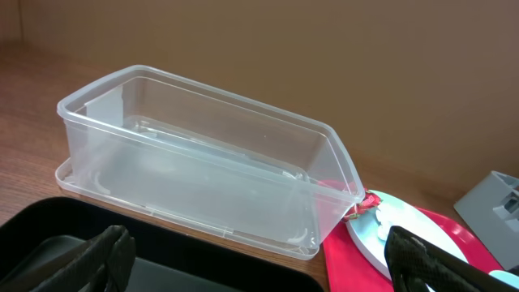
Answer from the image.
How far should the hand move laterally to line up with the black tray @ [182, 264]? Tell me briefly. Around 7.2cm to the left.
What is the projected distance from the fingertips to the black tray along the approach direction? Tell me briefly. Something like 10.2cm.
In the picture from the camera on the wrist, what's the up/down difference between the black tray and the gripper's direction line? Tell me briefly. Target offset 13.5cm down.
